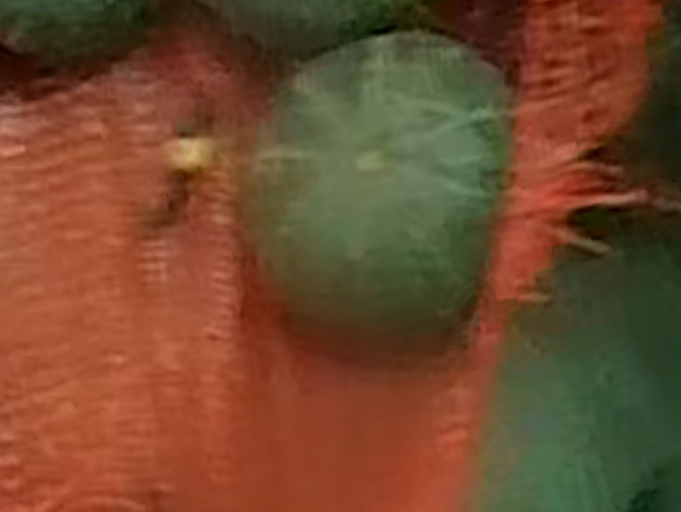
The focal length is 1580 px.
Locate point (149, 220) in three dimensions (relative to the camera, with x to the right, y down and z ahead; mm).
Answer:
(-77, -14, 632)

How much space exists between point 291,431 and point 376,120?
0.128 metres

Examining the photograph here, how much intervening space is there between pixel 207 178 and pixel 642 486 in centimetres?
22.7

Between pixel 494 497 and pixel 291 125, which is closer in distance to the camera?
pixel 291 125

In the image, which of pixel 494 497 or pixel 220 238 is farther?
pixel 494 497

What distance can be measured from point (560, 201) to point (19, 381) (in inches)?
8.81

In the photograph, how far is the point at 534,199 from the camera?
1.910ft

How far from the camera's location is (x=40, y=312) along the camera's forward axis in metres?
0.630

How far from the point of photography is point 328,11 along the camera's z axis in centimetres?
60.0

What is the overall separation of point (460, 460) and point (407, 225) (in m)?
0.088

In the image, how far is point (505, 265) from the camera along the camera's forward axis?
582 millimetres

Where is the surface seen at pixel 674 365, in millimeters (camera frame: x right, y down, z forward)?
(139, 46, 676)

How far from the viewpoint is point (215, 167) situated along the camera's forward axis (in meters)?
0.633

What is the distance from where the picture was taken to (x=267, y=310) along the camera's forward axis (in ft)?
2.060

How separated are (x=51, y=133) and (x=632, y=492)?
0.287 m

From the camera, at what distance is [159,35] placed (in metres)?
0.653

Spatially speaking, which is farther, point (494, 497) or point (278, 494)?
point (494, 497)

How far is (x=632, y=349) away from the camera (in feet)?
2.214

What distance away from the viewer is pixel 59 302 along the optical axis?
62.9 cm

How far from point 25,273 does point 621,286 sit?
247mm

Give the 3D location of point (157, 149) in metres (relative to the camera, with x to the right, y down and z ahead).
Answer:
(-0.074, -0.043, 0.639)
